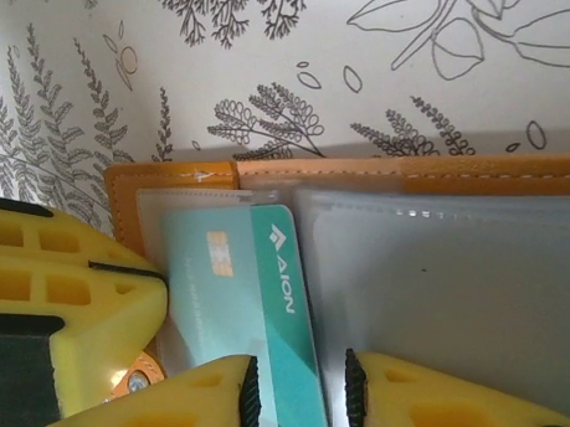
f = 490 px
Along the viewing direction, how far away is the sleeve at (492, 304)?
7.9 centimetres.
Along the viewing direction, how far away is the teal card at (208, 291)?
12.4 centimetres.
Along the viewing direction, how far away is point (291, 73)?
10.1 centimetres.
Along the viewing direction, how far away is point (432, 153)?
8.6 centimetres.
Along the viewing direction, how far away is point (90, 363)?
11.3 centimetres.
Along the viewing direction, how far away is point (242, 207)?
10.8 centimetres.
